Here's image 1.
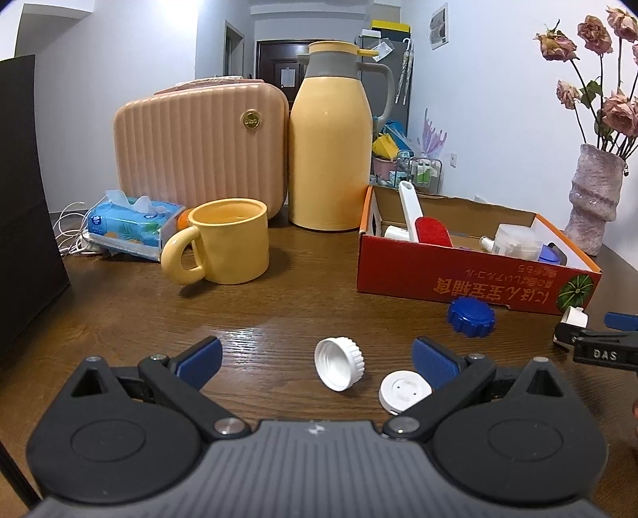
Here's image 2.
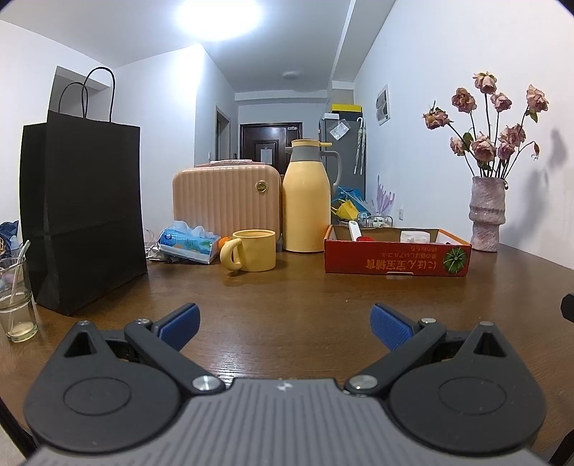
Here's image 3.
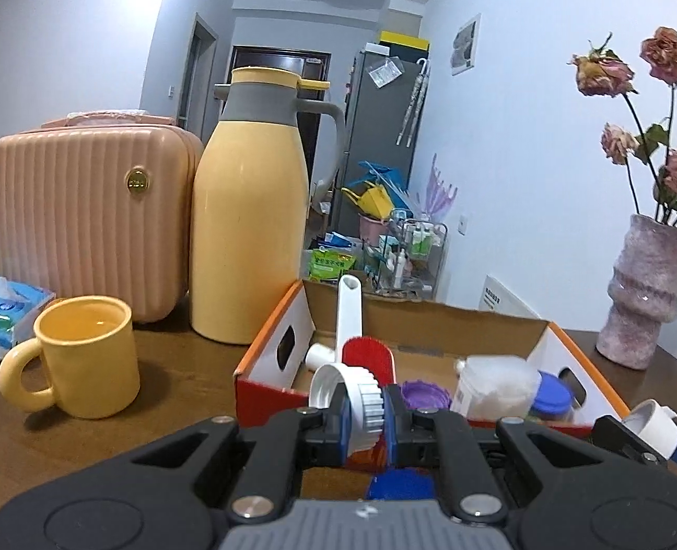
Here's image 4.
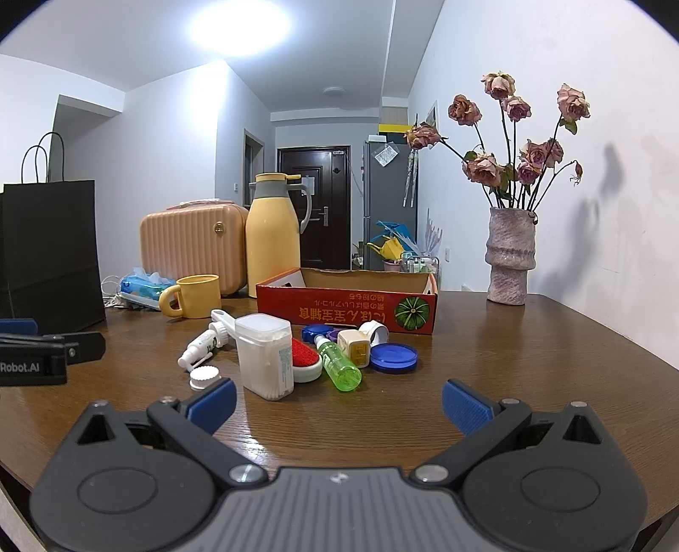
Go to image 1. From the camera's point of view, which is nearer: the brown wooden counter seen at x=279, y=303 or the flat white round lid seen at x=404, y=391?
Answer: For the brown wooden counter seen at x=279, y=303 versus the flat white round lid seen at x=404, y=391, closer to the camera is the flat white round lid.
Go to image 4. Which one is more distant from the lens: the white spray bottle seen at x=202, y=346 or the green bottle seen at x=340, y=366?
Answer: Of the white spray bottle seen at x=202, y=346 and the green bottle seen at x=340, y=366, the one farther from the camera is the white spray bottle.
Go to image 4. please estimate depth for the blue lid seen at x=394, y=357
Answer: Along the camera's viewing axis, the blue lid seen at x=394, y=357 is 42.0 centimeters out.
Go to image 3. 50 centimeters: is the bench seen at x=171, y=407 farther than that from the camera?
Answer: No
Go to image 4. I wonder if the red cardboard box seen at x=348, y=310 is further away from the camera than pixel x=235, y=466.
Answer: Yes
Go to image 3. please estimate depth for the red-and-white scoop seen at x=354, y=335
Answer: The estimated depth of the red-and-white scoop seen at x=354, y=335 from the camera is 38.9 centimeters.
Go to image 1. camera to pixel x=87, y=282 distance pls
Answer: The z-distance from the camera to pixel x=87, y=282 is 33.3 centimeters.
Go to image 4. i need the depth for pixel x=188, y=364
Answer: Seen from the camera, pixel x=188, y=364 lies at a depth of 39.2 centimeters.
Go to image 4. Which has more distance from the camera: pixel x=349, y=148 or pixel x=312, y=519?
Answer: Comparing pixel x=349, y=148 and pixel x=312, y=519, the more distant object is pixel x=349, y=148.
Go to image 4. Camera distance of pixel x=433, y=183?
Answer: The camera sees pixel x=433, y=183 at a depth of 242.1 centimeters.
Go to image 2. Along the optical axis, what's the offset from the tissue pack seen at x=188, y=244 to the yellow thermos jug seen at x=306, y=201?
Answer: How much farther the yellow thermos jug seen at x=306, y=201 is than the tissue pack seen at x=188, y=244 from the camera: 10.4 centimeters.
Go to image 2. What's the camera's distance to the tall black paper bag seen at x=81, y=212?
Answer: The z-distance from the camera to the tall black paper bag seen at x=81, y=212 is 36.1 centimeters.
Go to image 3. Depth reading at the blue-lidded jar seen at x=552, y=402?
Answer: Along the camera's viewing axis, the blue-lidded jar seen at x=552, y=402 is 31.1 centimeters out.
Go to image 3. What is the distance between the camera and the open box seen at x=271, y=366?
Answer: Seen from the camera, the open box seen at x=271, y=366 lies at a depth of 33.0 centimeters.
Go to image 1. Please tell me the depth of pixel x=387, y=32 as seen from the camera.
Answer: The distance between the lens and pixel x=387, y=32 is 233.3 centimeters.
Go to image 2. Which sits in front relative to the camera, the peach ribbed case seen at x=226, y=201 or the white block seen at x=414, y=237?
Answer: The nearer to the camera, of the peach ribbed case seen at x=226, y=201 and the white block seen at x=414, y=237, is the white block.
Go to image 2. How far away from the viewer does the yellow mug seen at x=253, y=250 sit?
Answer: The camera is separated from the yellow mug seen at x=253, y=250 by 57.3 centimeters.
